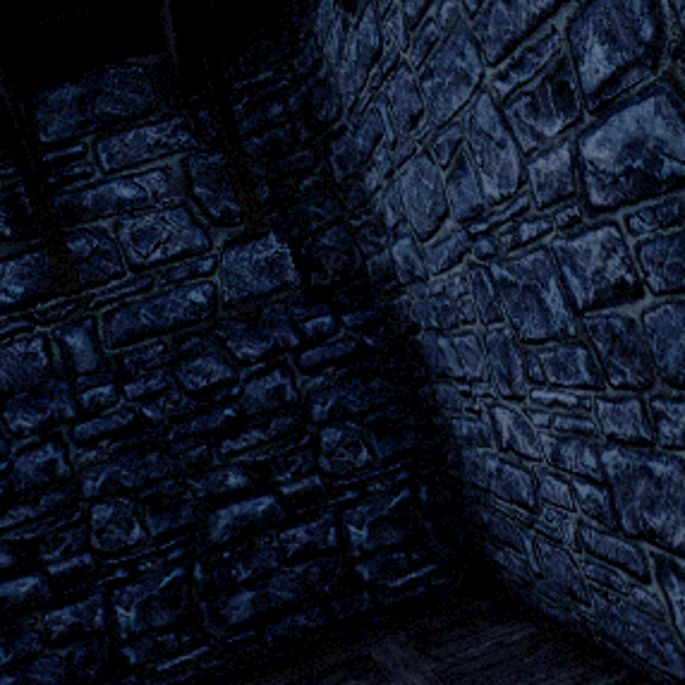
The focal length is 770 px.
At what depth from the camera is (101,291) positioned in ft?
24.2

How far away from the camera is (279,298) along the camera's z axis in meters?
7.66

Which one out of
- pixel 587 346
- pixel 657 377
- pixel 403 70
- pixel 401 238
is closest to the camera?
pixel 657 377

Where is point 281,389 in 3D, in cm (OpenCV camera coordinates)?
(-60, 45, 725)

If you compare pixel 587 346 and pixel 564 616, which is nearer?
pixel 587 346

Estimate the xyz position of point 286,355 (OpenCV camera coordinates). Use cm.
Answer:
(-56, 13, 735)

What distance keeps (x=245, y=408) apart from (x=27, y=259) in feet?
8.49

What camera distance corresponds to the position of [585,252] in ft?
12.9

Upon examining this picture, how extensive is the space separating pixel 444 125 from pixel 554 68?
57.5 inches

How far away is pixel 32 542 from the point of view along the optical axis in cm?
669

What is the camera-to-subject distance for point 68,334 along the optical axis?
23.9ft

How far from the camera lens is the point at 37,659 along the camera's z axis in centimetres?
651

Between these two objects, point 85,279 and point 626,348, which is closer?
point 626,348

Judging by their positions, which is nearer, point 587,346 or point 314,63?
point 587,346

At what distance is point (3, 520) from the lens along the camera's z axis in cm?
667

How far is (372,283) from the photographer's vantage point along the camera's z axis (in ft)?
25.1

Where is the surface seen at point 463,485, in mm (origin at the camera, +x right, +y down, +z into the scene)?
(1107, 1342, 7235)

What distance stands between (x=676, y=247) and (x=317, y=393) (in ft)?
14.5

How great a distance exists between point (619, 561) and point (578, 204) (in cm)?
216

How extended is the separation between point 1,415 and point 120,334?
53.5 inches

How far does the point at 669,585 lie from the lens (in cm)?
413

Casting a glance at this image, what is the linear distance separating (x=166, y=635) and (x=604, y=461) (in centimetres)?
427

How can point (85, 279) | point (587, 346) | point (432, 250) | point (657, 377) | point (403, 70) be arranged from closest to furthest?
1. point (657, 377)
2. point (587, 346)
3. point (403, 70)
4. point (432, 250)
5. point (85, 279)
